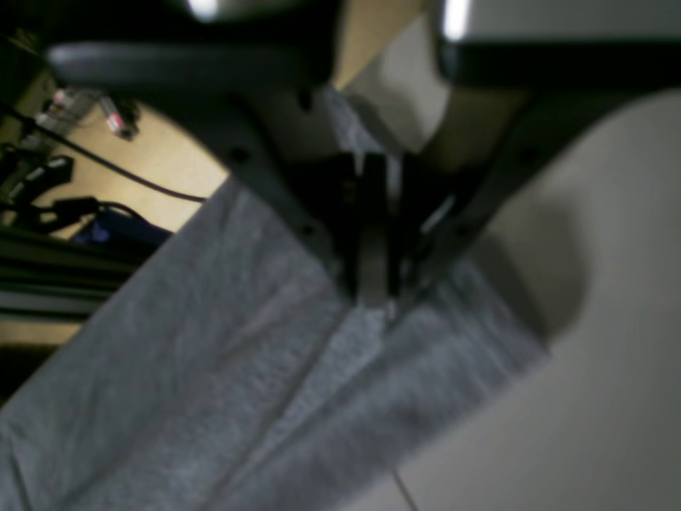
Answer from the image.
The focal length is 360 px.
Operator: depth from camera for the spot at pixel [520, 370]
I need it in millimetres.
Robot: 168 mm
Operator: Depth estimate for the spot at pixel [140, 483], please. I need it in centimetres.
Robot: 24.9 cm
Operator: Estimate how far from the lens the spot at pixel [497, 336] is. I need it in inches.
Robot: 6.9 in
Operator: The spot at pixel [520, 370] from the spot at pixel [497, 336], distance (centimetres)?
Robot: 1.8 cm
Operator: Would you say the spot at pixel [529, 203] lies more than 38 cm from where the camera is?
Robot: No
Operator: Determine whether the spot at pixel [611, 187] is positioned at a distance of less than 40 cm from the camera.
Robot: Yes
